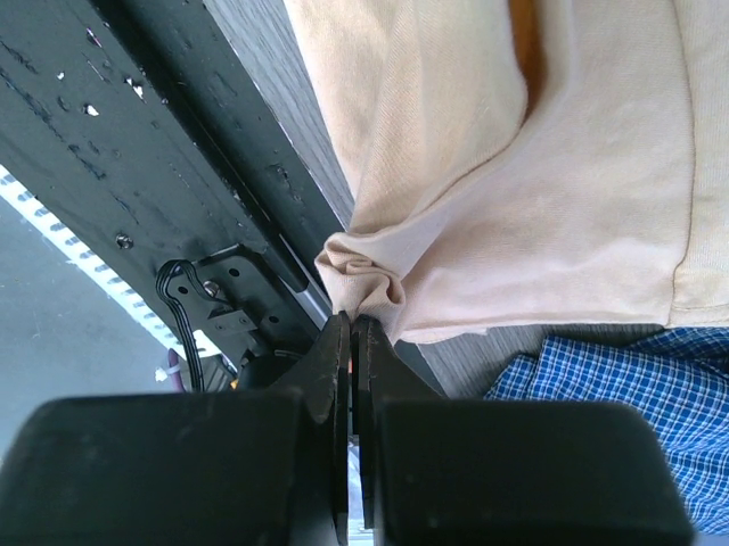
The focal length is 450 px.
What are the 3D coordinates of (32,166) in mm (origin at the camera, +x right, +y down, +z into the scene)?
(-174, -55, 229)

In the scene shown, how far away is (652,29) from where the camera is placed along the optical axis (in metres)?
0.157

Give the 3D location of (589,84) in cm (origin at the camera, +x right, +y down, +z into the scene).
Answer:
(8.4, -7.0, 16.6)

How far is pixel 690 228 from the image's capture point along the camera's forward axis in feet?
0.638

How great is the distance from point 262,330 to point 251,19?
18.1 cm

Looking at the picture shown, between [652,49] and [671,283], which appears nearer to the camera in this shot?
[652,49]

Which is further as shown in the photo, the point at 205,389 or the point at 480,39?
the point at 205,389

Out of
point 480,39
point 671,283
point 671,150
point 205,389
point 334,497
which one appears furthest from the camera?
point 205,389

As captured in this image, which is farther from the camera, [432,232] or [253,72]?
[253,72]

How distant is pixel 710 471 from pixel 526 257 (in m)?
0.203

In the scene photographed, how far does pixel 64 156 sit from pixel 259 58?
0.120 meters

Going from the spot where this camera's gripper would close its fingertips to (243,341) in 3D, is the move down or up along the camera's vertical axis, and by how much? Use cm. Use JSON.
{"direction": "down", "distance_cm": 2.8}

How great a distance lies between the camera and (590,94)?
16.7 cm

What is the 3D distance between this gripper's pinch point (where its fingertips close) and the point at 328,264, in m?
0.023

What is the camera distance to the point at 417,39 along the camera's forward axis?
15.0 cm

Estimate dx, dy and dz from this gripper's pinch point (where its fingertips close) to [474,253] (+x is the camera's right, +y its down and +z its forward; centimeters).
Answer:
(5.2, -2.7, 5.2)

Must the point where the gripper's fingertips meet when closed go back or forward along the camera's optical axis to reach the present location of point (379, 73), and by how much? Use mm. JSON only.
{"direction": "forward", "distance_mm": 22}

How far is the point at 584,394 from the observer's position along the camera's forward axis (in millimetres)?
249

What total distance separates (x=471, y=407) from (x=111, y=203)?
0.837ft

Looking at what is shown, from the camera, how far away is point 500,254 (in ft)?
0.668

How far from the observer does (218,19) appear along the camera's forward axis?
0.175m

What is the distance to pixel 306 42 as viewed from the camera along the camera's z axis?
6.66 inches

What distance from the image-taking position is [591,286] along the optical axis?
0.219 metres

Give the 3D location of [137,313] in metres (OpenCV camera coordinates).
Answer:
(-0.156, 0.028, 0.302)

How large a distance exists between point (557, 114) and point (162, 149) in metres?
0.179

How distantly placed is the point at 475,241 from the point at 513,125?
2.14 inches

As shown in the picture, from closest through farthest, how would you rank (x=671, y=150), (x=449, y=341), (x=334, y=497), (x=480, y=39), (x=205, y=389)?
1. (x=334, y=497)
2. (x=480, y=39)
3. (x=671, y=150)
4. (x=449, y=341)
5. (x=205, y=389)
